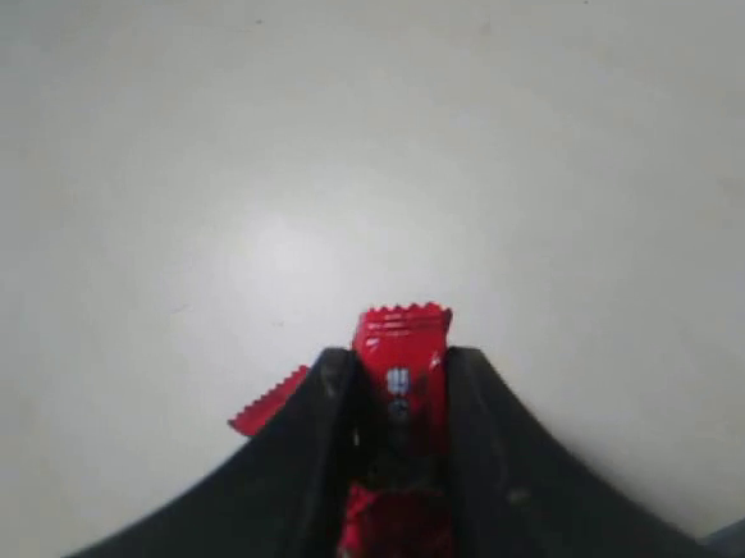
What's the image-vertical offset of the red candy located at <402, 373> from the gripper's line in the wrist camera? Tell me briefly. -> A correction of 11 mm up.
How far does the camera sit from the red candy located at <402, 373>? Tell me briefly. -> About 108 mm.
